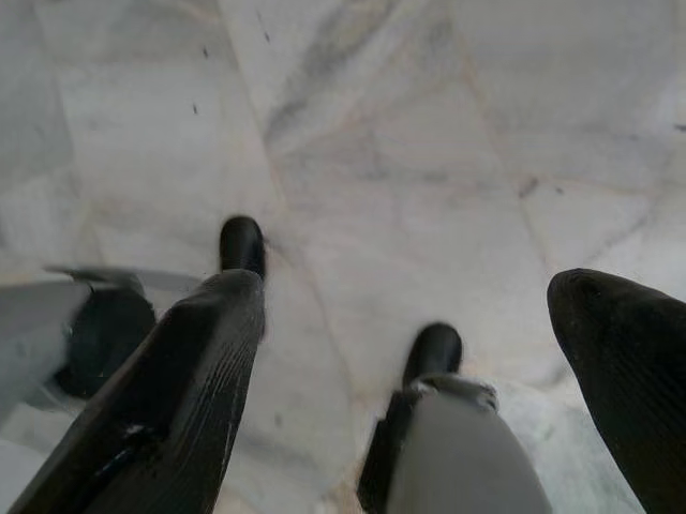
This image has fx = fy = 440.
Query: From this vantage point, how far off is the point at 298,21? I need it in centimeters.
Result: The point at 298,21 appears at a camera distance of 65.8 cm.
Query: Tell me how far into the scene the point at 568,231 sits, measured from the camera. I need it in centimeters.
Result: The point at 568,231 has a depth from the camera of 59.6 cm.
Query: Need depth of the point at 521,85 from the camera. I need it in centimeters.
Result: The distance from the camera to the point at 521,85 is 60.1 cm.
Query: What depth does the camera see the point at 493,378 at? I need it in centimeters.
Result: The distance from the camera to the point at 493,378 is 61.8 cm.
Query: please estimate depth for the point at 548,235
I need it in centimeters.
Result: The depth of the point at 548,235 is 60.0 cm.
